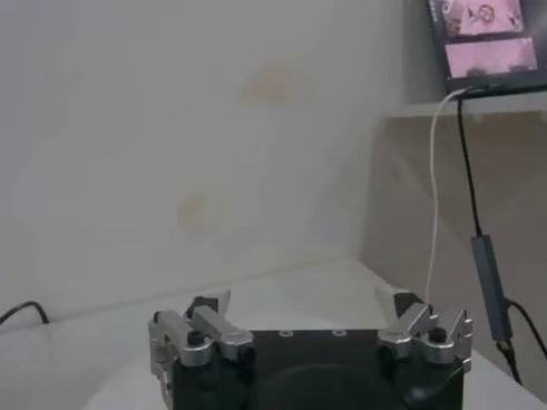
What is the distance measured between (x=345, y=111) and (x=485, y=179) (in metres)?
0.334

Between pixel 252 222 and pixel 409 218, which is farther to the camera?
pixel 409 218

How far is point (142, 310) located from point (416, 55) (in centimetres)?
67.8

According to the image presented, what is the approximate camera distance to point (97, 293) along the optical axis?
613 mm

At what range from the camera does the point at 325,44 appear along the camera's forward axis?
657 mm

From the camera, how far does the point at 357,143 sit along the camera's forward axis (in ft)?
2.280

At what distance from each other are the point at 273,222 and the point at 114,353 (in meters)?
0.327

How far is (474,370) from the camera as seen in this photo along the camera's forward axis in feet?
1.187

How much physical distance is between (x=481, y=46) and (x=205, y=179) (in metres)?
0.537

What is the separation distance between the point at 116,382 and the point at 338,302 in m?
0.308

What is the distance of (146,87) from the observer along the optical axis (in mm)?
594

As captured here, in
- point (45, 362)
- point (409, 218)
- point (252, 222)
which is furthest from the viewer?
point (409, 218)

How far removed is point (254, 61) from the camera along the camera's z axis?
63.0 centimetres

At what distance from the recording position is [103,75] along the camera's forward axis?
577 millimetres

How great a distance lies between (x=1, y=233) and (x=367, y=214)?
0.618m

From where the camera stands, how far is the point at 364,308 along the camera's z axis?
51.7cm

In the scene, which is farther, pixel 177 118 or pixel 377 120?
pixel 377 120

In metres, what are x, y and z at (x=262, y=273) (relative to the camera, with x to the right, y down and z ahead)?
(-0.020, 0.126, 0.677)

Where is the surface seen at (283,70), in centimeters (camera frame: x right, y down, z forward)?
(1.8, -23.4, 64.5)

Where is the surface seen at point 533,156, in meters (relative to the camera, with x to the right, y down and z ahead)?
(0.558, -0.104, 0.764)

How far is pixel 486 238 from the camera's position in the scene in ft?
1.399

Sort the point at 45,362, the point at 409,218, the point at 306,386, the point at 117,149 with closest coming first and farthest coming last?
the point at 306,386 < the point at 45,362 < the point at 117,149 < the point at 409,218

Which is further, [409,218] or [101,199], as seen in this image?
[409,218]
